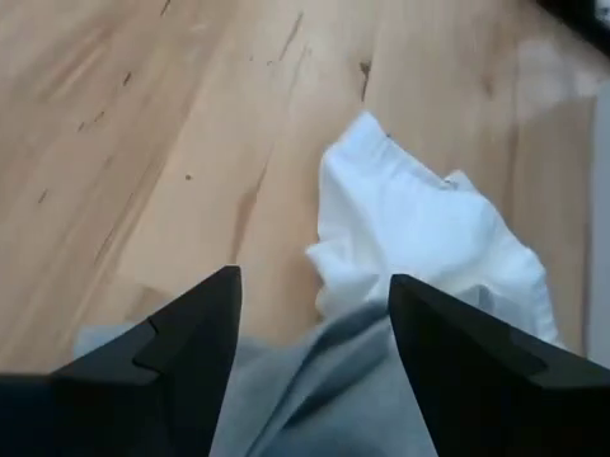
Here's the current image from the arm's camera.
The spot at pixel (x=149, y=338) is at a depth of 65 mm.
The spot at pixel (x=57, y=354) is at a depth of 141 mm.
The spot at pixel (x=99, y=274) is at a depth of 157 mm.
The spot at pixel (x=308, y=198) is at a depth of 215 mm.
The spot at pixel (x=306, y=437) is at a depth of 136 mm.
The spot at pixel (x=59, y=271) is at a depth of 150 mm.
